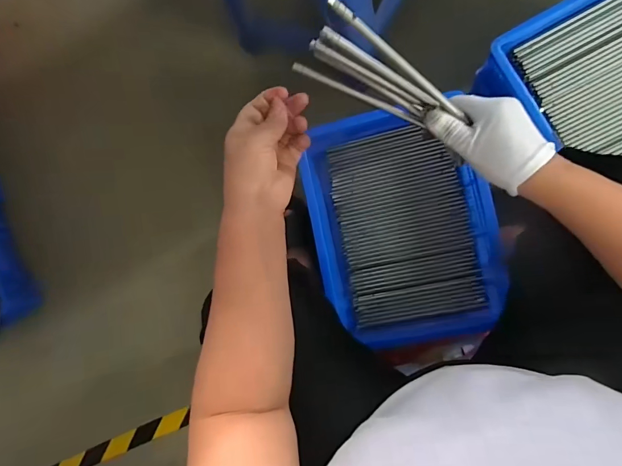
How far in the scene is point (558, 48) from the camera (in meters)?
0.658

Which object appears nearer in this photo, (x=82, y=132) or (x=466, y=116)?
(x=466, y=116)

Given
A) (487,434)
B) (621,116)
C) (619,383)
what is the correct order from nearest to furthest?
(487,434) < (619,383) < (621,116)

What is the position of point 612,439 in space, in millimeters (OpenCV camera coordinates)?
(181, 124, 224)

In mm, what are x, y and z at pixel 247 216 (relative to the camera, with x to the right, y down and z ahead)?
(-57, -15, 348)

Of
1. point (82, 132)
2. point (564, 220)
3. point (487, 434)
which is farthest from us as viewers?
point (82, 132)

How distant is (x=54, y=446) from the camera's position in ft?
3.966

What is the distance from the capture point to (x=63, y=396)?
1.248 metres

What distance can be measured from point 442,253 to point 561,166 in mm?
412

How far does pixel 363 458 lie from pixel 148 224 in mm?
1432

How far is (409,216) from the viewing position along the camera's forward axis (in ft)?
2.436

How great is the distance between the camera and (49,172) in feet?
4.353

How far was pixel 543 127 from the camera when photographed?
0.635 meters

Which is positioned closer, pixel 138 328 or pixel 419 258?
pixel 419 258

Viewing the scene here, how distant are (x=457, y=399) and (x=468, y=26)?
1.446 m

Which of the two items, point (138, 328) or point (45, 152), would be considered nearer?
point (45, 152)

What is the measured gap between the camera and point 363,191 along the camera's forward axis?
2.478 ft

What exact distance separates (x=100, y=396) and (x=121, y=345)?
6.82 inches

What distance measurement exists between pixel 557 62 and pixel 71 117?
4.595ft

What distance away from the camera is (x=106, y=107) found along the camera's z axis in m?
1.359

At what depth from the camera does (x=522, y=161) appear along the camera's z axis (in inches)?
12.82

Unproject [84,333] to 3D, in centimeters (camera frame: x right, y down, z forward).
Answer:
(-76.6, 34.2, 130.3)

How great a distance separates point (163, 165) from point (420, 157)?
1148mm
